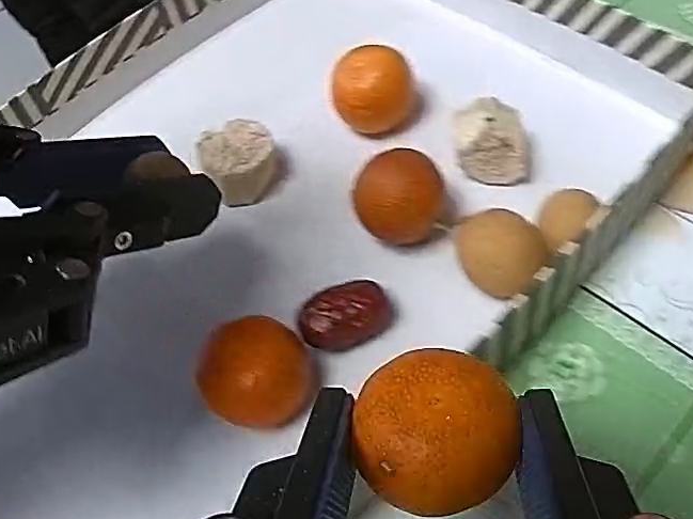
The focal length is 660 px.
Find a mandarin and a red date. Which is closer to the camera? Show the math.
Mandarin: at (374, 98), depth ≈ 23.8 cm
Red date: at (345, 315), depth ≈ 19.2 cm
Depths: 19.2 < 23.8
Answer: red date
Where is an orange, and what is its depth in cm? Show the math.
Position in the image: (434, 417)
Opposite edges: (435, 349), (435, 516)
Span in the image = 516 - 349 = 167 px
Actual span ≈ 2.9 cm
Distance from the camera = focal length · actual span / span in the image = 660 · 2.9 / 167 = 11.5 cm
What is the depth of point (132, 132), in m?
0.27
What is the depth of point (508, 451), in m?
0.11
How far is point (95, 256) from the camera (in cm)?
13.2
